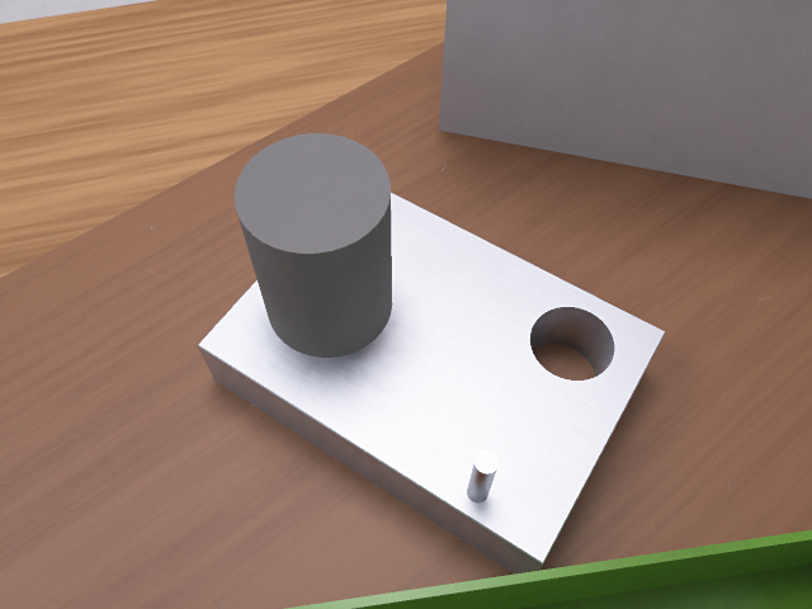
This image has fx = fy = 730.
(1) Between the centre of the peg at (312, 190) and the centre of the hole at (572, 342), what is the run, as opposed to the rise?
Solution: 9.8 centimeters.
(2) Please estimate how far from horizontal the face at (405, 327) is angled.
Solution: 0 degrees.
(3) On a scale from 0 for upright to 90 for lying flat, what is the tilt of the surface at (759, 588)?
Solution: 90 degrees.
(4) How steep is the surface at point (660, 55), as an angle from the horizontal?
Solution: 90 degrees.
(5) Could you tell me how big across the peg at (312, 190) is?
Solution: 5.1 centimeters.
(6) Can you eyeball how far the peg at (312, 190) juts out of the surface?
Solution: 6.9 centimeters.
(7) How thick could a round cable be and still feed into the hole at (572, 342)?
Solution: 3.3 centimeters.
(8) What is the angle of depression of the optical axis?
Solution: 58 degrees.
